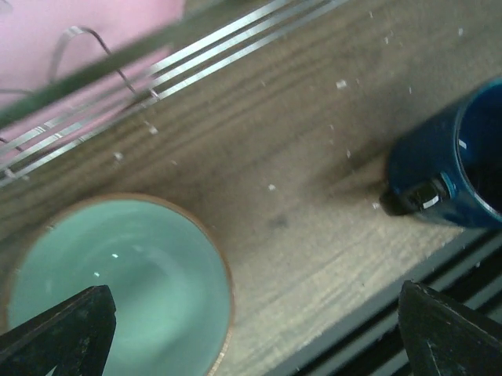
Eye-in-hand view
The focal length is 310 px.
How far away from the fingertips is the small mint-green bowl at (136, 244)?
approx. 13.1 cm

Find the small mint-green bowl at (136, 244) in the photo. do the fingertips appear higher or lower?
lower

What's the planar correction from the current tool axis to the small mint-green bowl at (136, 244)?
left by 7.7 cm; down by 4.5 cm

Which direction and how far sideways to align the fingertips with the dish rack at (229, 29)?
left by 2.1 cm

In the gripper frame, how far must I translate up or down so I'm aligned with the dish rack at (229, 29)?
up by 8.7 cm

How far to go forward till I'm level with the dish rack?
approx. 21.6 cm

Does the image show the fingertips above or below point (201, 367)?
above

